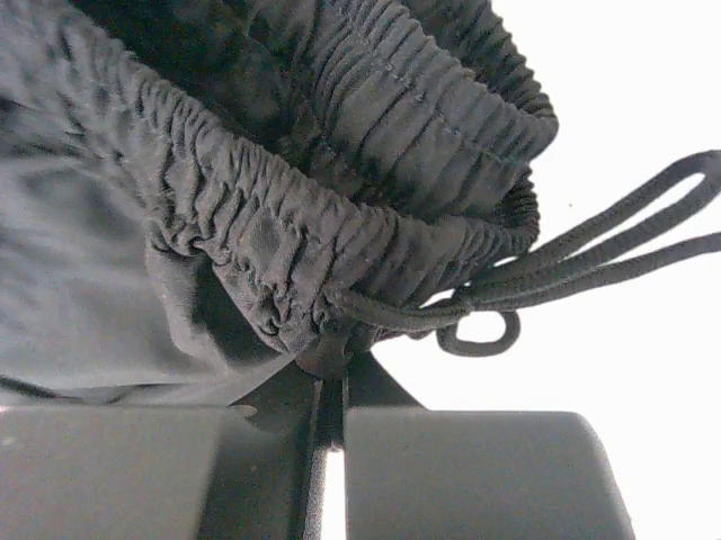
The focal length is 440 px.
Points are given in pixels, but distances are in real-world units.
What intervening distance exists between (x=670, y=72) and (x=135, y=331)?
16.4 cm

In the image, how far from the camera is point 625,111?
0.119 metres

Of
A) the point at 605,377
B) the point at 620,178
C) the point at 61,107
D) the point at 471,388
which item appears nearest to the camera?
the point at 61,107

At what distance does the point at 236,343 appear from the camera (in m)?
0.121

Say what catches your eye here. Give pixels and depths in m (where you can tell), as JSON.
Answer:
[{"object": "thin drawstring", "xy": [608, 241]}, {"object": "waistband", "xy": [339, 225], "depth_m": 0.091}]

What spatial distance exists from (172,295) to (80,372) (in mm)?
58

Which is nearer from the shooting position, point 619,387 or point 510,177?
point 510,177

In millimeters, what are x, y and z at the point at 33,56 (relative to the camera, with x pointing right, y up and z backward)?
(-67, 45, -90)

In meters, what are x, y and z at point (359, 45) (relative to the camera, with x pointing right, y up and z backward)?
(0.000, 0.050, -0.095)

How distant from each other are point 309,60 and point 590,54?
0.073 m

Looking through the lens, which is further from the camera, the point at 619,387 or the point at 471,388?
the point at 471,388

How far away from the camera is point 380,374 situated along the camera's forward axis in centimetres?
9.6

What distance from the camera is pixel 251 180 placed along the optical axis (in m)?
0.092

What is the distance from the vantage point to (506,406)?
21.6 cm

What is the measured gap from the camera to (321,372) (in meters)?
0.097

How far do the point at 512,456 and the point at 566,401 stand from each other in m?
0.192

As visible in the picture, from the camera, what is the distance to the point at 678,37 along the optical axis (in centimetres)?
10.5

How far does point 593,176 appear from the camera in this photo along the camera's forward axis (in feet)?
0.435
